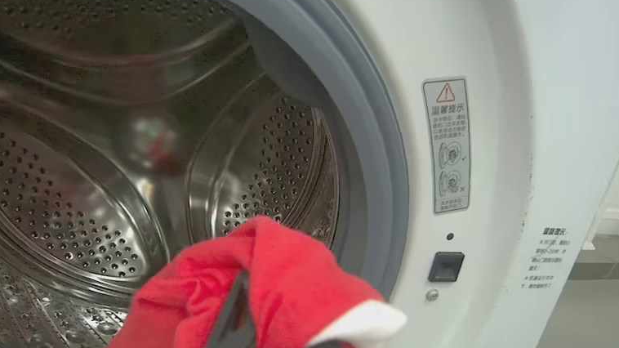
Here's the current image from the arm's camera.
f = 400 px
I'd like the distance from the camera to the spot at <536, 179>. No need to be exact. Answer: Roughly 239 mm
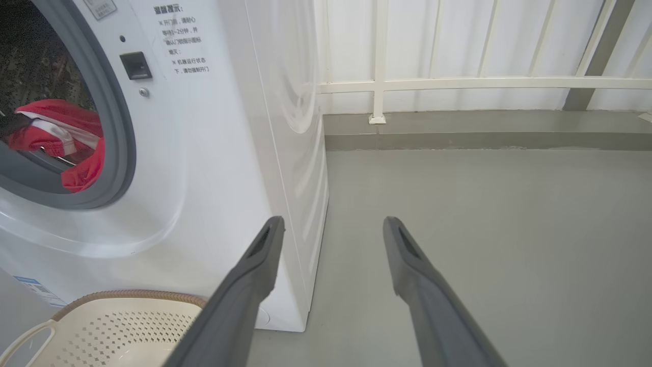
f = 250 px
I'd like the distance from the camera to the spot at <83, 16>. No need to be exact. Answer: Roughly 186 mm
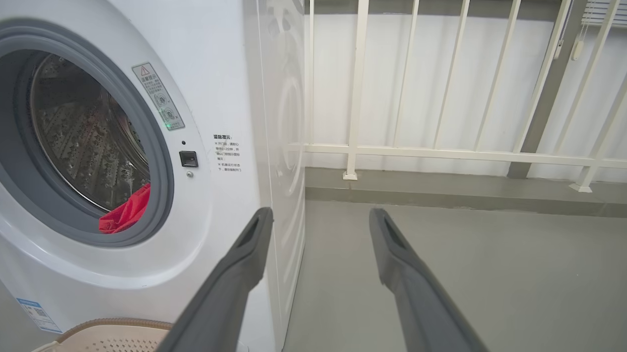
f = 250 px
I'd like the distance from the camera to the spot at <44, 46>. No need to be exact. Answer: Roughly 263 mm
